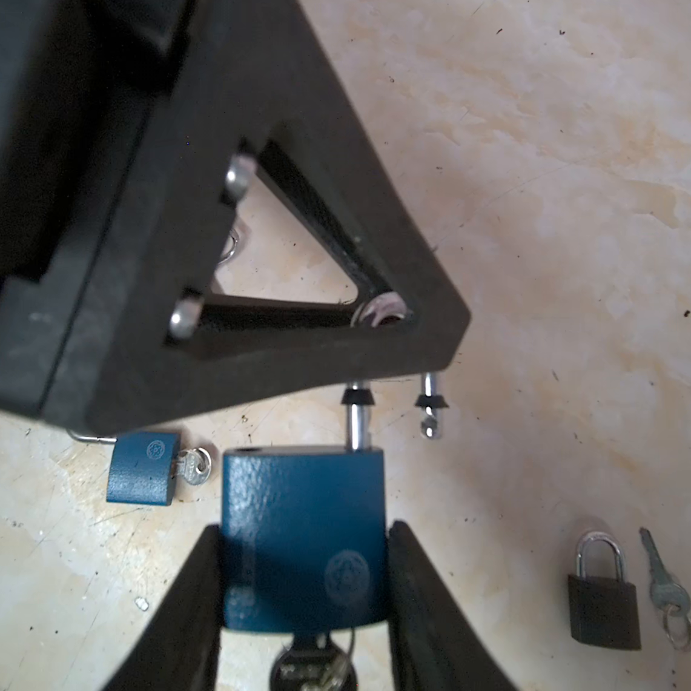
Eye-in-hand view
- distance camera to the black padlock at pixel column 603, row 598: 21.1 cm.
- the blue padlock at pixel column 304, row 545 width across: 3.4 cm.
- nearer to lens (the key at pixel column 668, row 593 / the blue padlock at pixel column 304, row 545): The blue padlock.
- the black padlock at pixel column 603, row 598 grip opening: 3.4 cm.
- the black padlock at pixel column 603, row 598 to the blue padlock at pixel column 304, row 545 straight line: 22.2 cm.
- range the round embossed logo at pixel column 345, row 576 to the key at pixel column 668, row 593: 24.9 cm.
